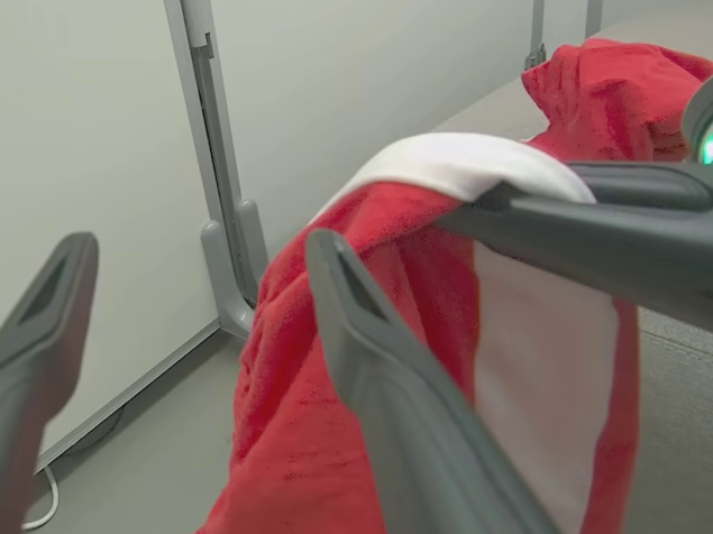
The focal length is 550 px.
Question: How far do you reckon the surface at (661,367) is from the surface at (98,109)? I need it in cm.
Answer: 56.9 centimeters or so.

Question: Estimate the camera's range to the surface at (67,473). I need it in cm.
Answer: Depth: 71.3 centimeters.

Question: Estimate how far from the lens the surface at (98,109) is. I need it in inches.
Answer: 22.8 inches.

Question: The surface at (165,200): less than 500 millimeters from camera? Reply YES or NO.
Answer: NO

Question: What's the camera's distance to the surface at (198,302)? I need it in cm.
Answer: Somewhere near 81.3 centimeters.

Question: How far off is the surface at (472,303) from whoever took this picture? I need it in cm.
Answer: That's 15.2 centimeters.

